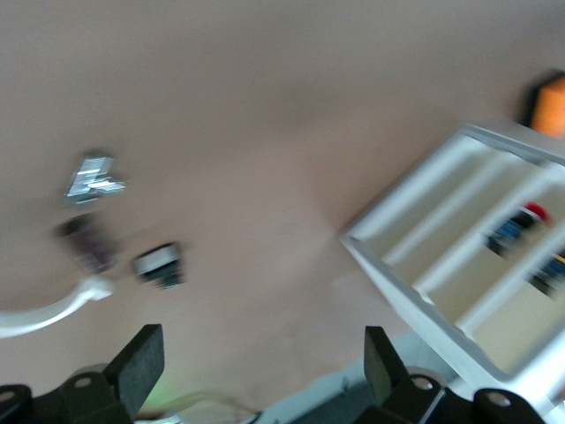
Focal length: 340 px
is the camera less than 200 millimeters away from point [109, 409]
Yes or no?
Yes.
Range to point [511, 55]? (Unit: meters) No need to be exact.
0.53 meters.
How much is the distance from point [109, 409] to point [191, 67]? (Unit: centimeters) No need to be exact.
32 centimeters.
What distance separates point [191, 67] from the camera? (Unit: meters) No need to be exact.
0.33 meters.
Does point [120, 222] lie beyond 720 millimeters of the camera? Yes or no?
No.
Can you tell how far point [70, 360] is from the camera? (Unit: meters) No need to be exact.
0.46 meters.
